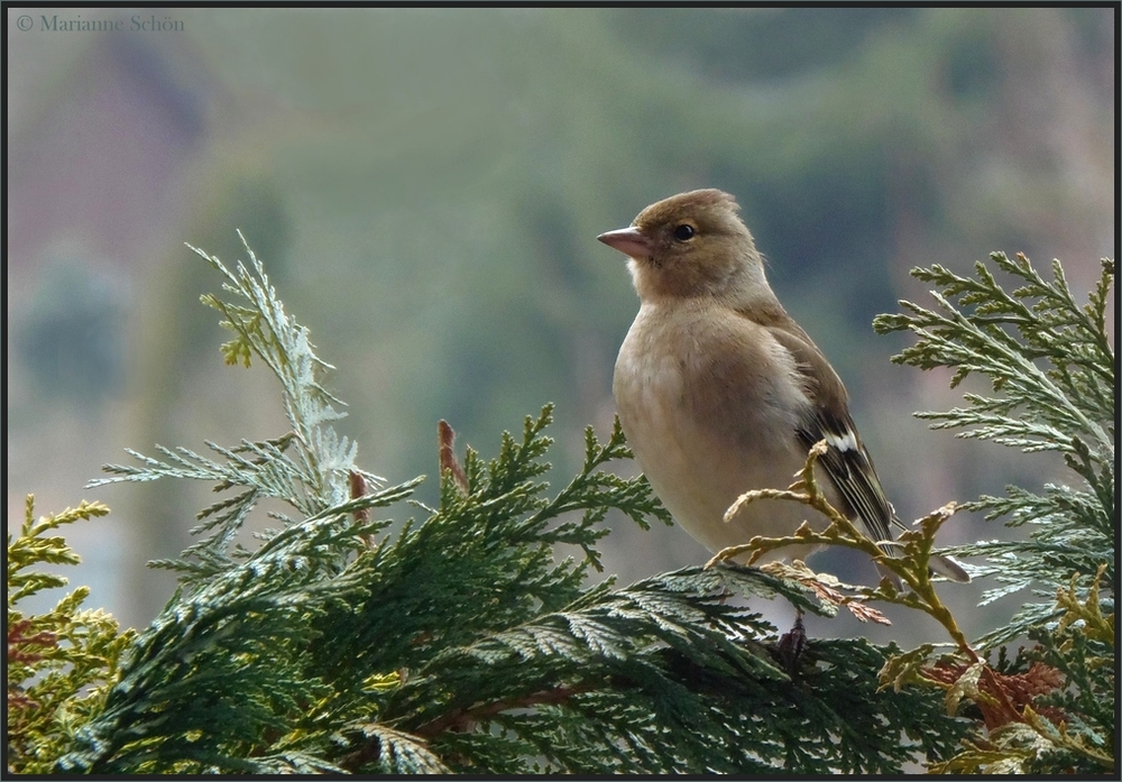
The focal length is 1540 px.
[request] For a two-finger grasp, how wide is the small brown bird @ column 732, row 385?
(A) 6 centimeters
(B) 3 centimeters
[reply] A
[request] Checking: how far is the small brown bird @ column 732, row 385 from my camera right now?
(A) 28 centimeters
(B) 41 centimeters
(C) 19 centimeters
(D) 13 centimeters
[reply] B
